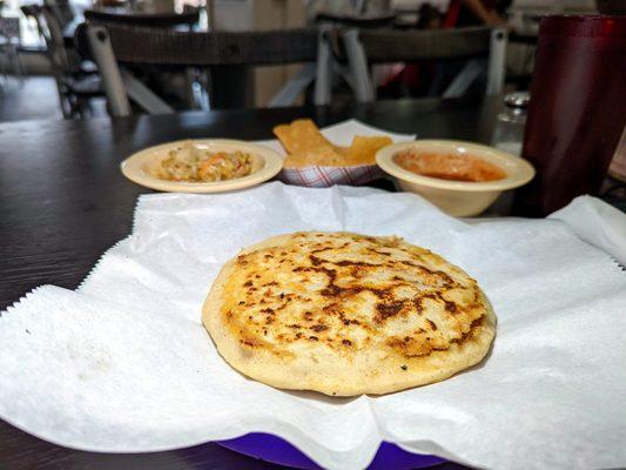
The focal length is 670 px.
The depth at the white bowl located at (x=457, y=189) is 47.1 cm.
The length of the white bowl located at (x=457, y=189) is about 11.3 cm.
The physical length of the white plate located at (x=159, y=153) comes to roughly 12.4 cm.
